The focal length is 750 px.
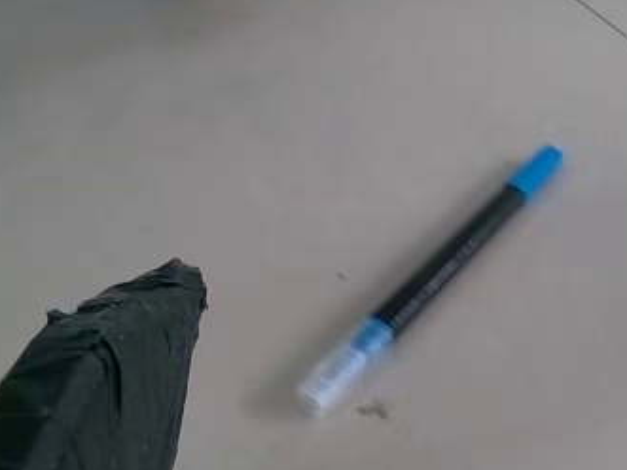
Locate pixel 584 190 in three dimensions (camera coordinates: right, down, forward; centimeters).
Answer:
(10.0, -1.6, 26.8)

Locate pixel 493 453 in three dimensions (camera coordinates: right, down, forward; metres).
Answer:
(0.048, 0.058, 0.196)

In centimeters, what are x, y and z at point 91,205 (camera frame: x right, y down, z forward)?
(-7.6, -1.0, 26.7)

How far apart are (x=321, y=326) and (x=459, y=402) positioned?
4.7 centimetres

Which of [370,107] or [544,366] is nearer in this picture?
[544,366]

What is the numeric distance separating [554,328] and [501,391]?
0.030 m

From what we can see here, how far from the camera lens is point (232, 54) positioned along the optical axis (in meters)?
0.334

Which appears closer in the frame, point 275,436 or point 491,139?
point 275,436

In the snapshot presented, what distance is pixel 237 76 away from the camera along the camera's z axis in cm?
32.2

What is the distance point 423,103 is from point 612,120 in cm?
7.8

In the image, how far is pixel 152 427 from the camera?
0.083 m

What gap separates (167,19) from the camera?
35.6 centimetres

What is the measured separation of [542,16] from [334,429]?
0.246 m

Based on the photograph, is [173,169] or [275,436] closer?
[275,436]

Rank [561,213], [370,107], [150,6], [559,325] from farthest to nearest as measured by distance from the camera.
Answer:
[150,6] → [370,107] → [561,213] → [559,325]

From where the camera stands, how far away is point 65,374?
6.9 centimetres

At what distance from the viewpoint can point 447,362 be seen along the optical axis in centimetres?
21.7

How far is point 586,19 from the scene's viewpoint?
355mm

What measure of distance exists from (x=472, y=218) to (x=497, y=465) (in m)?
0.086

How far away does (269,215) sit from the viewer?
263 millimetres

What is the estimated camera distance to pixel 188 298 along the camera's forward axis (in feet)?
0.320

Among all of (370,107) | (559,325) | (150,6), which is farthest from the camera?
(150,6)

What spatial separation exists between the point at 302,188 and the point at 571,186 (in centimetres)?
9.9
